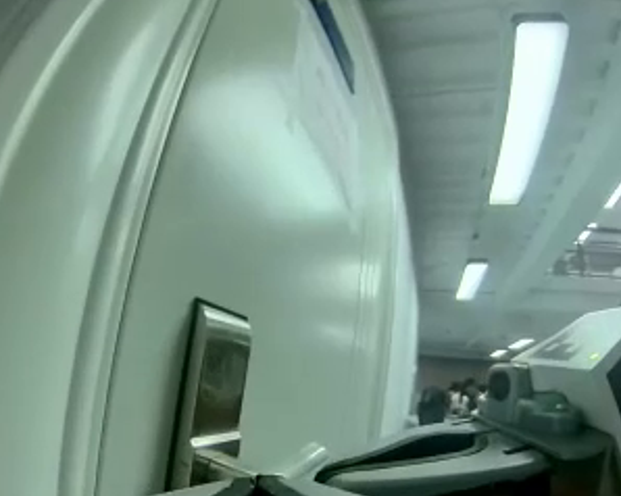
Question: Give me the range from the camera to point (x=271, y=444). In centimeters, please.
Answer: 30.5

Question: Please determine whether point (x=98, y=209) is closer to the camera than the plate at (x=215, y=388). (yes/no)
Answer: Yes.

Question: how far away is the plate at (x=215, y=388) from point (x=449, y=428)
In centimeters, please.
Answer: 16.1

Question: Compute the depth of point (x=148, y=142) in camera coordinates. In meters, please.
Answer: 0.178

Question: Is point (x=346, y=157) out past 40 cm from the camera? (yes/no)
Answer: Yes.

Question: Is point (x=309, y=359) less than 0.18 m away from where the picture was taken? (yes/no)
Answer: No.

